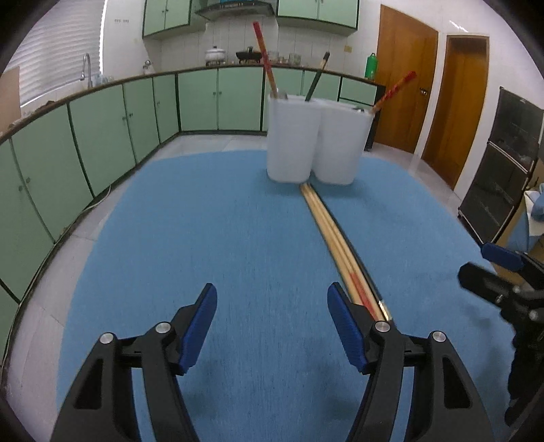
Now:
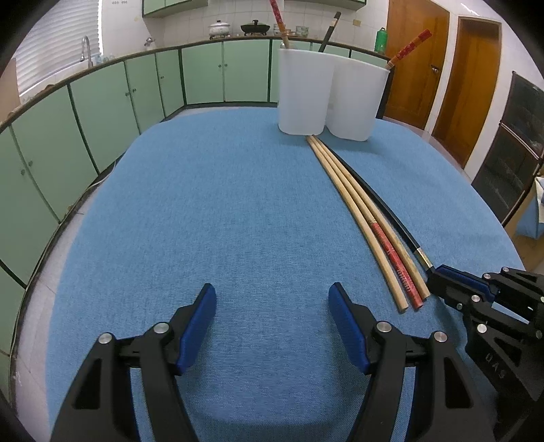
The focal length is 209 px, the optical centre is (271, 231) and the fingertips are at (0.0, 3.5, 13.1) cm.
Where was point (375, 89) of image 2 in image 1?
[359, 136]
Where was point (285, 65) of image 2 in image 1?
[273, 115]
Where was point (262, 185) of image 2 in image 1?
[248, 240]
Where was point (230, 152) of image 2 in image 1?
[221, 201]
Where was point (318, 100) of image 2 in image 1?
[304, 149]
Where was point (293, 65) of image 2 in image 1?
[281, 116]
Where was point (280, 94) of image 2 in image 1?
[269, 139]
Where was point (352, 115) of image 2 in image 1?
[337, 161]
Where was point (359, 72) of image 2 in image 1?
[344, 120]
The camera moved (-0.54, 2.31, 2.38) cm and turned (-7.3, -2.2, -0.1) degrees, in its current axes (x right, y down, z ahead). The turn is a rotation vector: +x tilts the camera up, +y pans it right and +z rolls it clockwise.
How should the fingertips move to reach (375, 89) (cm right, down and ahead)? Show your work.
In image 1: (359, 136)
Lens distortion: too large to triangulate
Depth ≈ 20.3 cm
Right of the camera ≈ 13.6 cm
Down from the camera ≈ -18.6 cm
Offset = (right, down, depth) - fingertips = (13.6, -18.6, 20.3) - (0.0, 3.5, 13.1) = (13.6, -22.1, 7.2) cm
Would closing now pinch that exact spot? no
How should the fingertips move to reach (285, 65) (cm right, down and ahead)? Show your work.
In image 1: (273, 115)
Lens distortion: too large to triangulate
Depth ≈ 19.1 cm
Right of the camera ≈ 1.6 cm
Down from the camera ≈ -19.7 cm
Offset = (right, down, depth) - fingertips = (1.6, -19.7, 19.1) - (0.0, 3.5, 13.1) = (1.6, -23.2, 6.0) cm
Would closing now pinch that exact spot? no
